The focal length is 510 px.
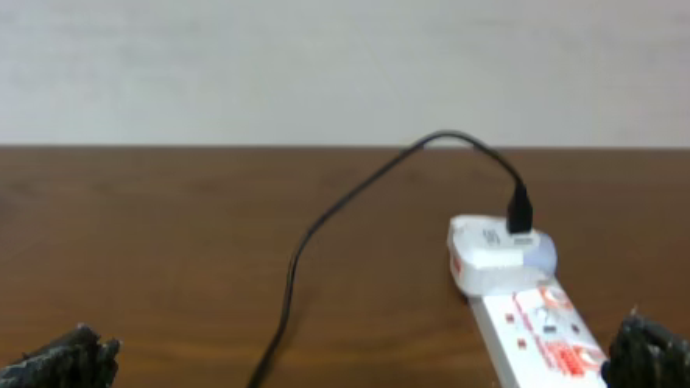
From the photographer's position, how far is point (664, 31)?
1.911ft

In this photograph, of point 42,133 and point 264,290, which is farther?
point 42,133

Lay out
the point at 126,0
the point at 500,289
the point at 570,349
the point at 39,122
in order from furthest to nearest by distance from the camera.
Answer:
the point at 39,122
the point at 126,0
the point at 500,289
the point at 570,349

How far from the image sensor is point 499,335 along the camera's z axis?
0.314 m

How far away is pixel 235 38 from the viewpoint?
0.568 m

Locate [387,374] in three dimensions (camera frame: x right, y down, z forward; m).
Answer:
(0.027, 0.114, 0.319)

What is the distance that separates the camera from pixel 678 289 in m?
0.398

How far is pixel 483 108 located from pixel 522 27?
102mm

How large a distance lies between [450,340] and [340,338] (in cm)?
7.5

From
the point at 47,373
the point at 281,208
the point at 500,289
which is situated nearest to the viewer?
the point at 47,373

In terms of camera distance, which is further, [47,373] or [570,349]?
[570,349]

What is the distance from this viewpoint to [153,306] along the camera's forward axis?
372 millimetres

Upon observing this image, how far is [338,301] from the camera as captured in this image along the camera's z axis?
381 mm

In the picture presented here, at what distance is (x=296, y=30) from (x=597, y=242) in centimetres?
37.9

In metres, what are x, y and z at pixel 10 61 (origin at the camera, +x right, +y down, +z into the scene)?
(-0.382, -0.151, 0.569)

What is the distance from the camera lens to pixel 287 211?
495 millimetres

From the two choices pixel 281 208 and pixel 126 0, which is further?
pixel 126 0

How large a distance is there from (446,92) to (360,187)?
0.176 metres

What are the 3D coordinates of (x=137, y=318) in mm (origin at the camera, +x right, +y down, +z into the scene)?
(-148, 89, 361)

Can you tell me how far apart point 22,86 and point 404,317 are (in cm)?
51.8

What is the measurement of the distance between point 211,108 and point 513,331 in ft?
1.429

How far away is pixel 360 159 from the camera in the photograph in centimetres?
60.1

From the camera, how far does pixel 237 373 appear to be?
0.319m
